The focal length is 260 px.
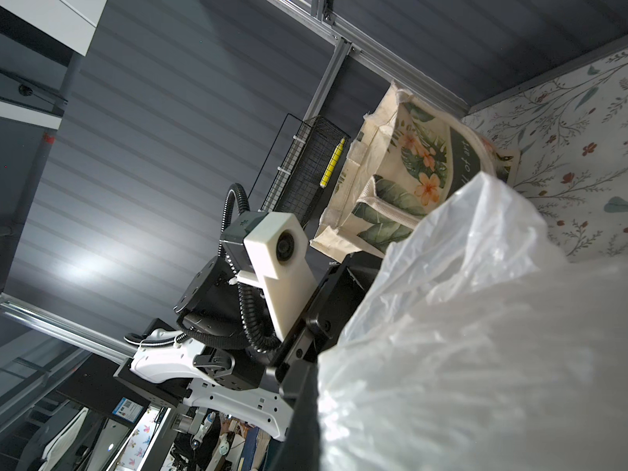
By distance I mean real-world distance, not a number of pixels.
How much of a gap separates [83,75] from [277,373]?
34.86 inches

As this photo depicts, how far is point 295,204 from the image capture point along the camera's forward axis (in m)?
0.75

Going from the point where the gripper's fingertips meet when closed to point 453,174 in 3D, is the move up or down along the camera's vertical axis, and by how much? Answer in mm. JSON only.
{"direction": "up", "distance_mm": 128}

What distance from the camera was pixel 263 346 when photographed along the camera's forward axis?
217 millimetres

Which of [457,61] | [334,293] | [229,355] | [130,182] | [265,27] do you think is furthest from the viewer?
[130,182]

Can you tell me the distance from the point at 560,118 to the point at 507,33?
192 millimetres

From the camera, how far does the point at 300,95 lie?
0.72 metres

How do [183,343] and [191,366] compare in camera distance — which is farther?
[183,343]

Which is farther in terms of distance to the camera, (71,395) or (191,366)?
(71,395)

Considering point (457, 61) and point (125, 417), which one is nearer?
point (457, 61)

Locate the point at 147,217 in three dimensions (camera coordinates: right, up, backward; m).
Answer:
(-0.459, 0.047, -0.749)

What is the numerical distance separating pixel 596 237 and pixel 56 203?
1.10m

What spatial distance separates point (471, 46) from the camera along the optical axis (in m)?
0.53

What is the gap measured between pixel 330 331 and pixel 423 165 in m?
0.25

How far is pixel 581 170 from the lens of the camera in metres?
0.33

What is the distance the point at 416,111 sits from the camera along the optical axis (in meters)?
0.36

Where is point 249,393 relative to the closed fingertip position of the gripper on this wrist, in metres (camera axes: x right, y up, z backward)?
(-0.120, -0.220, -0.396)

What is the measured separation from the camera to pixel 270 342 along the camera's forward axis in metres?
0.21

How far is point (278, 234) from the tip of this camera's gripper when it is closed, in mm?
85

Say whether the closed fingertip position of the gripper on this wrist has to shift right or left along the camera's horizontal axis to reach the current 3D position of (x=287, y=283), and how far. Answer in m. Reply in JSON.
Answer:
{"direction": "left", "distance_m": 0.021}

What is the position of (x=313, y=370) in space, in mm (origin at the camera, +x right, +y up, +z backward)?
(0, -43, -91)

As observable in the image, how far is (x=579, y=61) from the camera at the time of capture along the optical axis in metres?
0.41

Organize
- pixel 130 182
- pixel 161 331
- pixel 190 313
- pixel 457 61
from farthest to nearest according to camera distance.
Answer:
pixel 130 182 > pixel 457 61 > pixel 161 331 > pixel 190 313

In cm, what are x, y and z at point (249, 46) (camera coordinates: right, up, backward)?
(-16.7, 46.6, -69.0)

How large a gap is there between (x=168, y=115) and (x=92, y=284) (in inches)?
19.47

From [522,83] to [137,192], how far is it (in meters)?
0.97

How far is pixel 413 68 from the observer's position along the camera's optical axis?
0.69 meters
